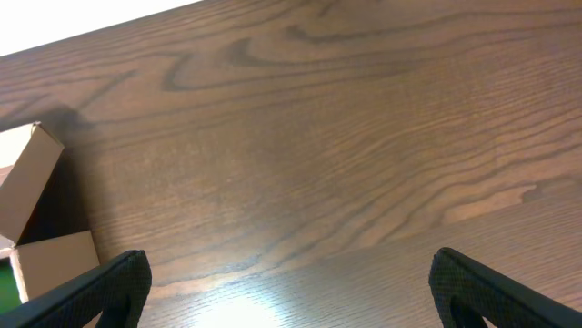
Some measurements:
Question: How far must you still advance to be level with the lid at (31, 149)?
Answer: Approximately 0.213 meters.

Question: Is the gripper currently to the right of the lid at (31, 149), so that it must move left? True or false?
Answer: True.

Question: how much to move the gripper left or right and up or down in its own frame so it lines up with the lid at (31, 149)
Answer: Left 0.273 meters, down 0.045 meters.

